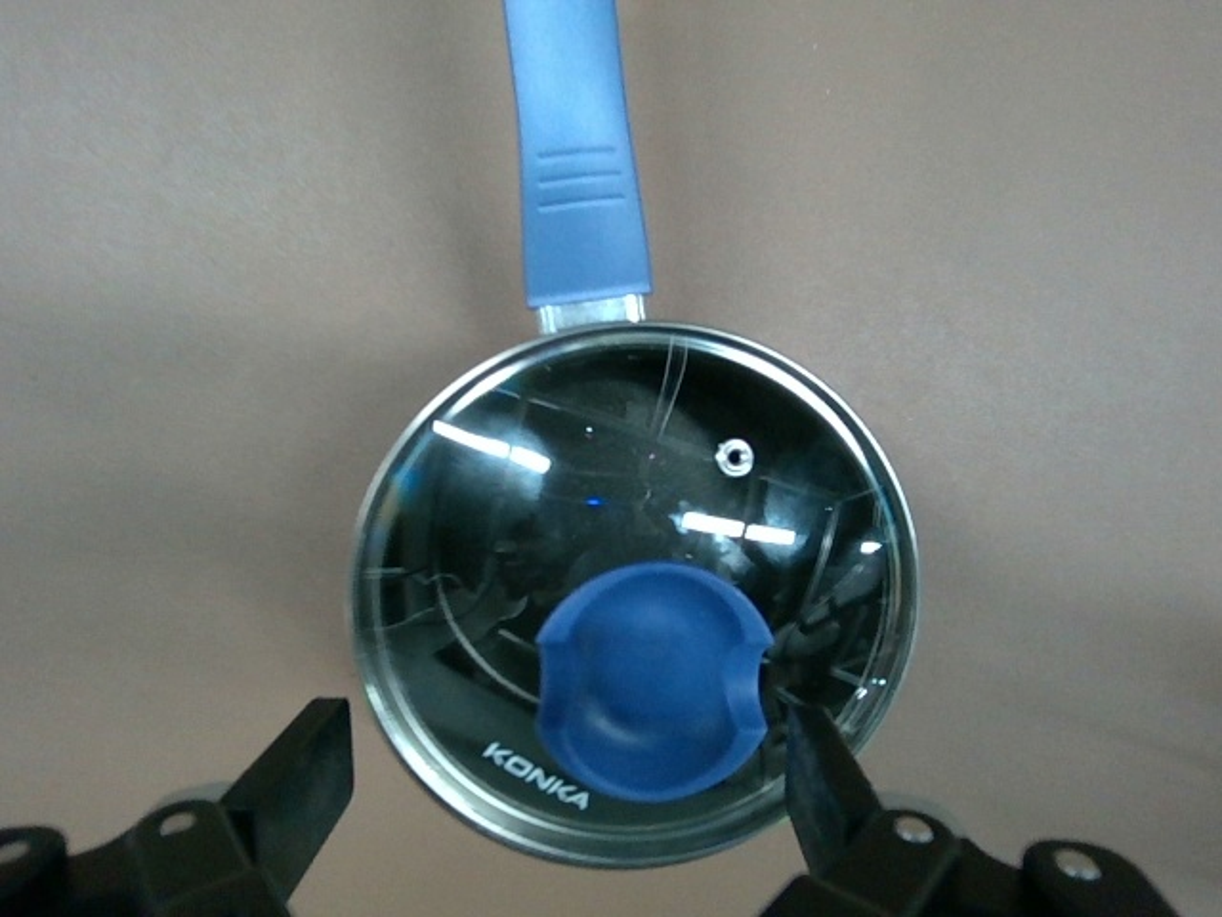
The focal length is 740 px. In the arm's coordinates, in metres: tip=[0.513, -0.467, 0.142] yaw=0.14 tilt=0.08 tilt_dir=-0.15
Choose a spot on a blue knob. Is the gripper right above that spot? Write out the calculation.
Blue knob: at (655, 679)
Going straight down, the gripper lands at: (569, 726)
Error right in the image ≈ 0.020 m
Error up in the image ≈ 0.009 m
Image right, in the arm's axes = (cos(yaw), sin(yaw)) = (cos(0.14), sin(0.14)) = (0.990, 0.140)
Image up, in the arm's axes = (-sin(yaw), cos(yaw)) = (-0.140, 0.990)
Move = error right * image right + error up * image up = 0.020 * (0.990, 0.140) + 0.009 * (-0.140, 0.990) = (0.019, 0.012) m
Target = tip + move = (0.513, -0.467) + (0.019, 0.012) = (0.532, -0.455) m
Length of the move = sqrt(0.019^2 + 0.012^2) = 0.022 m
Lined up (within 0.02 m)? 0.022 >= 0.02, so no
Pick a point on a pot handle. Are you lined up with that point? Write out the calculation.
Pot handle: at (573, 153)
Going straight down, the gripper lands at: (569, 726)
Error right in the image ≈ 0.006 m
Error up in the image ≈ 0.142 m
Image right, in the arm's axes = (cos(yaw), sin(yaw)) = (cos(0.14), sin(0.14)) = (0.990, 0.140)
Image up, in the arm's axes = (-sin(yaw), cos(yaw)) = (-0.140, 0.990)
Move = error right * image right + error up * image up = 0.006 * (0.990, 0.140) + 0.142 * (-0.140, 0.990) = (-0.014, 0.141) m
Target = tip + move = (0.513, -0.467) + (-0.014, 0.141) = (0.499, -0.326) m
Length of the move = sqrt((-0.014)^2 + 0.141^2) = 0.142 m
Lined up (within 0.02 m)? 0.142 >= 0.02, so no
